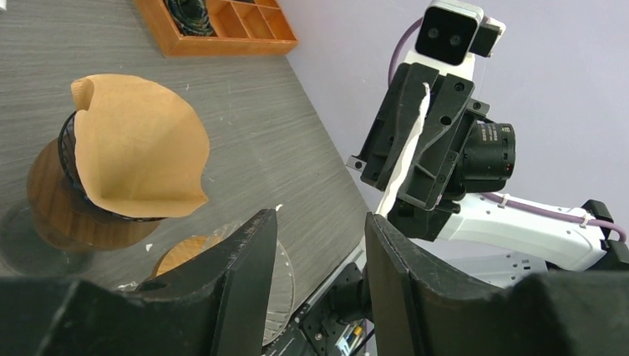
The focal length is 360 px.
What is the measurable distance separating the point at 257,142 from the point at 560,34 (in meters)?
0.566

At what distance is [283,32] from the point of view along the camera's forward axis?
82.7 cm

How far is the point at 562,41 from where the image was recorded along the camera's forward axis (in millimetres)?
613

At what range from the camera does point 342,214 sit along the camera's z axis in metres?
0.769

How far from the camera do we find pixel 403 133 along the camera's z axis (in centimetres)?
24.0

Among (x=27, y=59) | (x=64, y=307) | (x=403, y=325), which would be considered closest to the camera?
(x=64, y=307)

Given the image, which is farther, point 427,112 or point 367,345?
point 367,345

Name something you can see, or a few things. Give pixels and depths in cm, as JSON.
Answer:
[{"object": "wooden stand", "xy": [53, 212], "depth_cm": 25.4}, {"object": "brown filter", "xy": [137, 154], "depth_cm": 28.9}]

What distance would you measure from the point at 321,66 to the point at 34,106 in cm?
57.3

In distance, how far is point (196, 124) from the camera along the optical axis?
0.936ft

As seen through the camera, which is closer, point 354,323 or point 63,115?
point 63,115

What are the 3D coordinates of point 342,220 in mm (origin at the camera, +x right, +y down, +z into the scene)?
(60, 89, 762)

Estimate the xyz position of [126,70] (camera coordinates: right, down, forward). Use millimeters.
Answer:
(-265, -152, 514)

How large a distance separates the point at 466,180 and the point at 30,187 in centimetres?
36.6

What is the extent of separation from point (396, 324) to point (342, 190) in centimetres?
72.5

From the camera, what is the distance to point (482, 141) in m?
0.333

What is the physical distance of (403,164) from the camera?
210mm

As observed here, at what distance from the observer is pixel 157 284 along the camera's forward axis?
7.4cm
